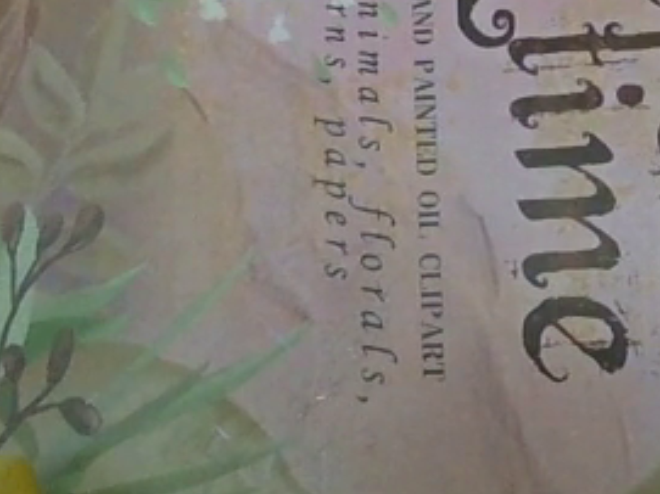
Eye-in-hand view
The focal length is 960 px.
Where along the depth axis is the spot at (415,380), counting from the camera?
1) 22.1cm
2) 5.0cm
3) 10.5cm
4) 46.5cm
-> 3
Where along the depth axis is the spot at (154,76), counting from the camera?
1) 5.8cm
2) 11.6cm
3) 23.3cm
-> 2
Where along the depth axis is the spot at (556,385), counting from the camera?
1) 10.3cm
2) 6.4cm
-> 1
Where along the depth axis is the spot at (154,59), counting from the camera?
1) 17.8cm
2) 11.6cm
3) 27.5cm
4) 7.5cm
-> 2
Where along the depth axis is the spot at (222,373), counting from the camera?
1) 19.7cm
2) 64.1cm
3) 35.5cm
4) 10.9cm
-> 4
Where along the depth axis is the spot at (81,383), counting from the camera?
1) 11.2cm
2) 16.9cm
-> 1
